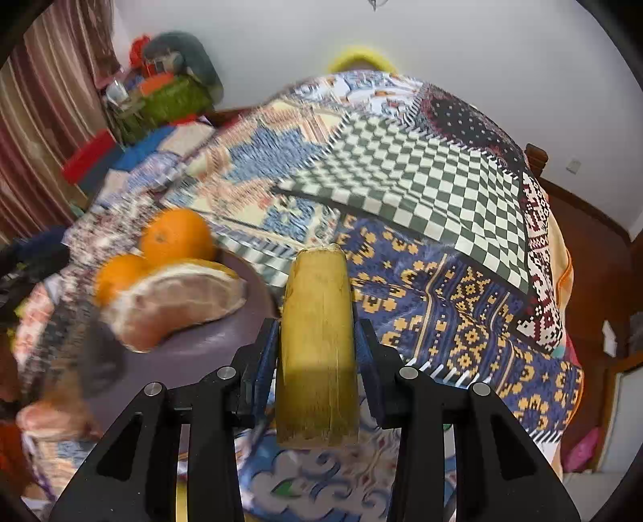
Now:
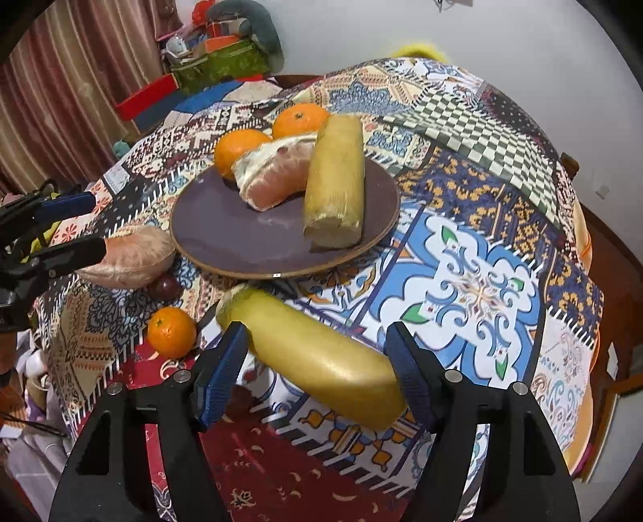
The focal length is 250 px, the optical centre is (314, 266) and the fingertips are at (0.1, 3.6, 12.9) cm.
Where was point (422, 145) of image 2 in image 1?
[328, 218]
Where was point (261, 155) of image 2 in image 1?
[124, 306]
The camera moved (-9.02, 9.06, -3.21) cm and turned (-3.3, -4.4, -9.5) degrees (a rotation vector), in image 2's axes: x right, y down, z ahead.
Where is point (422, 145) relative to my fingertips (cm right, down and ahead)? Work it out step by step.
In image 1: (328, 218)
Lens distortion: too large to triangulate
Depth by eye ≈ 24.9 cm
Right of the camera ≈ 12.8 cm
Down from the camera ≈ -14.2 cm
From the fingertips = (right, down, depth) − fingertips = (12.8, -14.2, 24.9) − (0.1, 3.6, 12.9) = (12.7, -17.8, 12.0) cm
If I closed now, would that point be between the fingertips? no
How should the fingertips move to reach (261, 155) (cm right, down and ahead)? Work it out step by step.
In image 1: (124, 306)
Lens distortion: too large to triangulate
Depth by eye ≈ 18.7 cm
Right of the camera ≈ -4.3 cm
Down from the camera ≈ -9.0 cm
From the fingertips = (right, down, depth) − fingertips = (-4.3, -9.0, 18.7) − (0.1, 3.6, 12.9) = (-4.4, -12.6, 5.8) cm
If I closed now, would that point be between the fingertips? no
